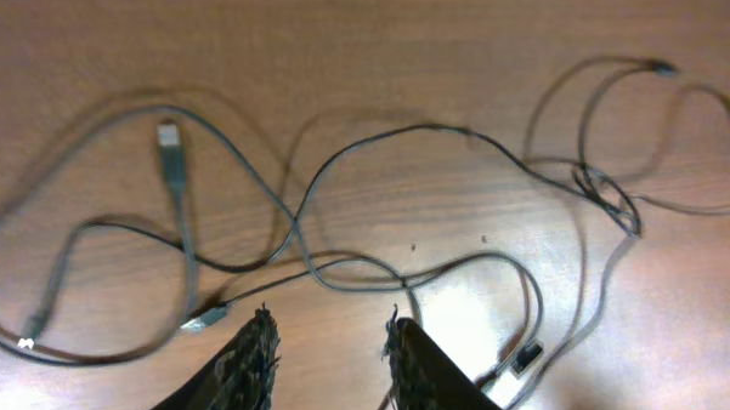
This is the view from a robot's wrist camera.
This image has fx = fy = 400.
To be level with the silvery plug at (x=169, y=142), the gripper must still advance 17.4 cm.
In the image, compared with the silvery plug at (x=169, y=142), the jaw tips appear lower.
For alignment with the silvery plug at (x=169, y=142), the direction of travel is left.
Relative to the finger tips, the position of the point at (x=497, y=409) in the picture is lower.
